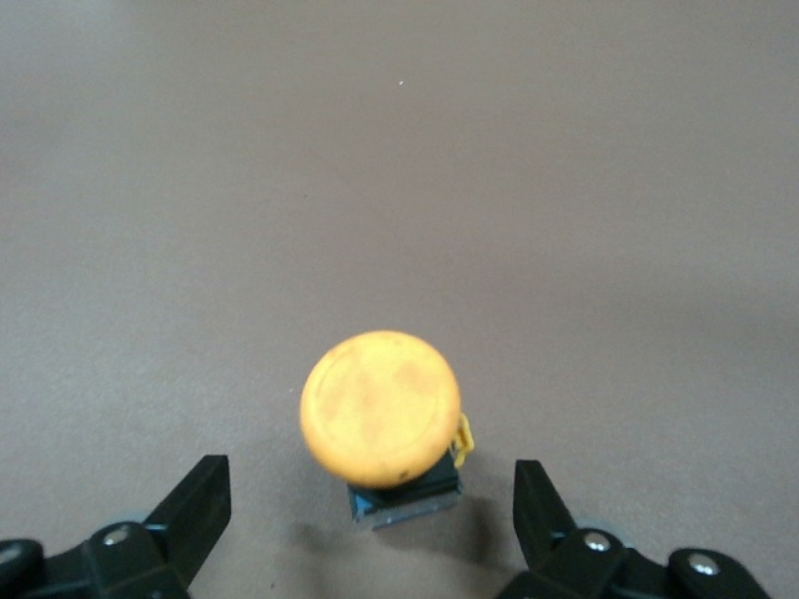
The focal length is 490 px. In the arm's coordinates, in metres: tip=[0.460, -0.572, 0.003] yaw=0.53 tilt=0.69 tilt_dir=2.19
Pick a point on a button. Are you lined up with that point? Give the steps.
Button: at (382, 411)
Spot straight below the gripper: (373, 487)
Gap right in the image ≈ 0.012 m
Gap up in the image ≈ 0.000 m
Image right, in the arm's axes = (cos(yaw), sin(yaw)) = (cos(0.53), sin(0.53)) = (0.863, 0.506)
Image up, in the arm's axes = (-sin(yaw), cos(yaw)) = (-0.506, 0.863)
Move = gap right * image right + gap up * image up = 0.012 * (0.863, 0.506) + 0.000 * (-0.506, 0.863) = (0.010, 0.006) m
New position = tip + move = (0.460, -0.572) + (0.010, 0.006) = (0.470, -0.566) m
Distance to move = sqrt(0.010^2 + 0.006^2) = 0.012 m
Lined up (within 0.02 m)? 0.012 < 0.02, so yes
